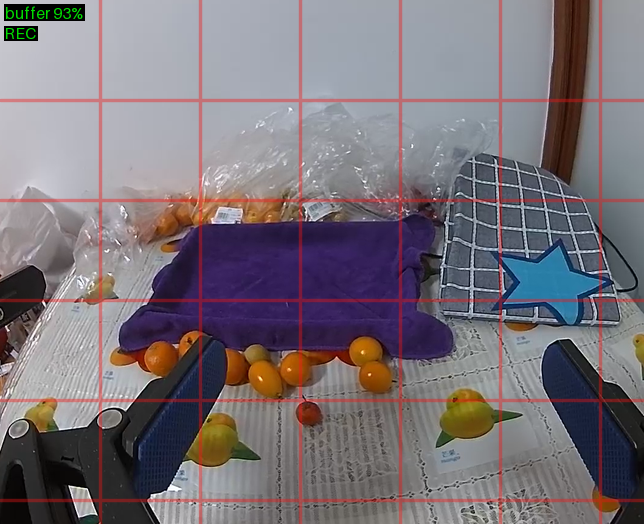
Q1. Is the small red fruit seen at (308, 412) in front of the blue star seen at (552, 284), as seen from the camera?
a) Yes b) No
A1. a)

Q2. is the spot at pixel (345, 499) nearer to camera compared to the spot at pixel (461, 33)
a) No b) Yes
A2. b)

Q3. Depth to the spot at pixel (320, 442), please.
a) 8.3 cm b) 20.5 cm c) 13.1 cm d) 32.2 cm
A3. d)

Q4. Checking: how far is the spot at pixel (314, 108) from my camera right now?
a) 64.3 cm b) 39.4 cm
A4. a)

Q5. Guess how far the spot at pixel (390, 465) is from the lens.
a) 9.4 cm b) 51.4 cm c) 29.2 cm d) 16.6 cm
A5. c)

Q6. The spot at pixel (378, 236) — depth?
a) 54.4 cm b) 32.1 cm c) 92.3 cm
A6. a)

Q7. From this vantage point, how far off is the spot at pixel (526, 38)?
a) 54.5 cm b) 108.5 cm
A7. a)

